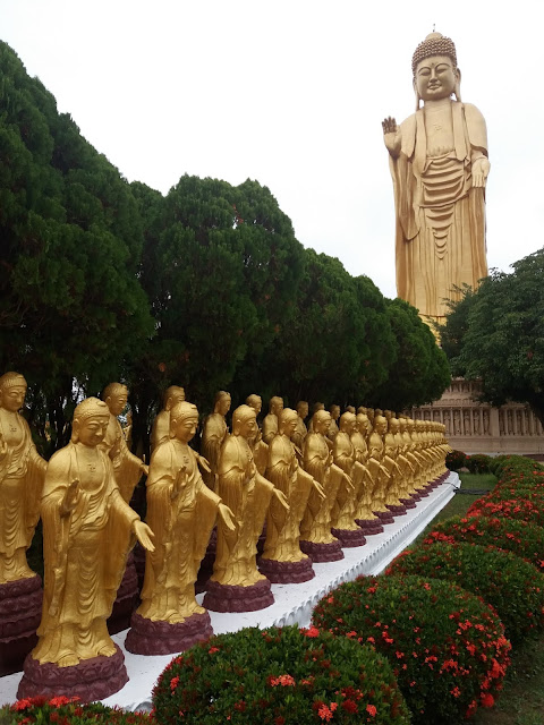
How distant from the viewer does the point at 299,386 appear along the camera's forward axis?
9625 millimetres

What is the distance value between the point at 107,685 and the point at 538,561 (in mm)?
4355

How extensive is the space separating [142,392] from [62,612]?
11.7 ft

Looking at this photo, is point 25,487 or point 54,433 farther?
point 54,433

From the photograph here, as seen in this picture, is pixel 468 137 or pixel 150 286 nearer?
pixel 150 286

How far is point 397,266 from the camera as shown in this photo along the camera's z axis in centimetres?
3069

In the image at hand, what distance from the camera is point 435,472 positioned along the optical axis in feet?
53.9

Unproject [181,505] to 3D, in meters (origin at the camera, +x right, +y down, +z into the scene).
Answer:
(-0.71, 1.13, 4.45)

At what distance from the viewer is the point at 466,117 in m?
29.3

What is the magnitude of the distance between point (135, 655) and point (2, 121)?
13.1ft

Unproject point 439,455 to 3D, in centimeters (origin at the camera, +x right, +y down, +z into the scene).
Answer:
(512, 286, 1720)

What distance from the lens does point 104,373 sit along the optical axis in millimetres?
5051

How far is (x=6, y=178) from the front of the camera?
398 cm

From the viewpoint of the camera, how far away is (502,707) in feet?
13.8

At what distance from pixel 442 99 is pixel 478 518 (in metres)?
29.3

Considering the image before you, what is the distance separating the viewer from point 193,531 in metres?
4.57

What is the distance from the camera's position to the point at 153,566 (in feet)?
14.4

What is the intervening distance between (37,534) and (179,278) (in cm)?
334

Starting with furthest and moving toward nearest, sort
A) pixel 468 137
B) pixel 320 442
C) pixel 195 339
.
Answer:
pixel 468 137
pixel 320 442
pixel 195 339

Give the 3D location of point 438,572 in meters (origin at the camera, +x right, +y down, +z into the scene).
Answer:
(1.40, 1.78, 4.75)

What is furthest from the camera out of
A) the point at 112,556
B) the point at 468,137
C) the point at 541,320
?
the point at 468,137

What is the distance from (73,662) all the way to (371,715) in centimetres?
198
